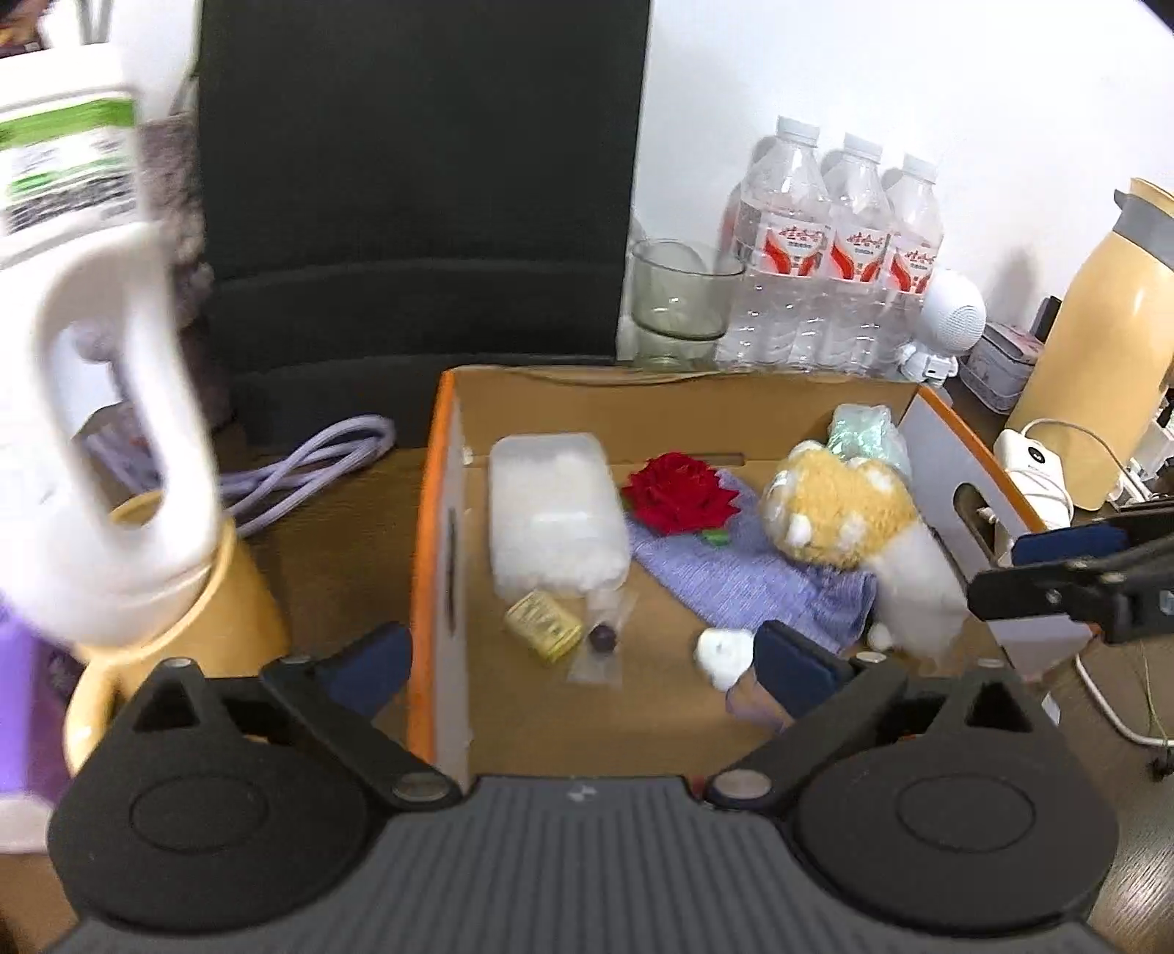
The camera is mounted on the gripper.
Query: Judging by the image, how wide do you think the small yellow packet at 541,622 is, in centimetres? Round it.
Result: Around 3 cm across.
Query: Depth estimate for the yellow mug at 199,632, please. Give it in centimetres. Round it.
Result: I'd estimate 16 cm.
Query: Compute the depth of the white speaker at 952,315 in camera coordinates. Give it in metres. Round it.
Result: 0.39 m.
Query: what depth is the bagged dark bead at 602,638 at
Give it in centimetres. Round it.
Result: About 24 cm.
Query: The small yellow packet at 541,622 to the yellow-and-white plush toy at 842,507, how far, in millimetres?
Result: Best guess: 153 mm.
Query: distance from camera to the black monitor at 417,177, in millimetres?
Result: The black monitor at 417,177 sits about 245 mm away.
